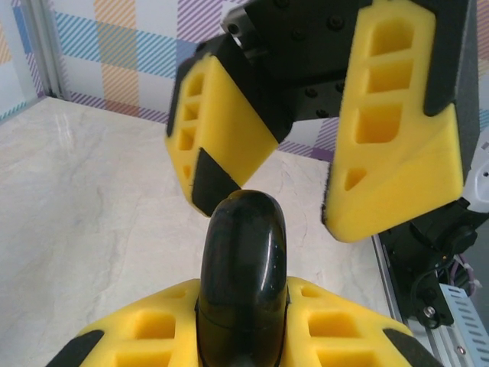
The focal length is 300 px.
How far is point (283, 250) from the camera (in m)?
0.070
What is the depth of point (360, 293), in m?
0.417
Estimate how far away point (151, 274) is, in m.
0.384
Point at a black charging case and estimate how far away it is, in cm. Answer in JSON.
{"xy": [243, 267], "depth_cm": 6.4}
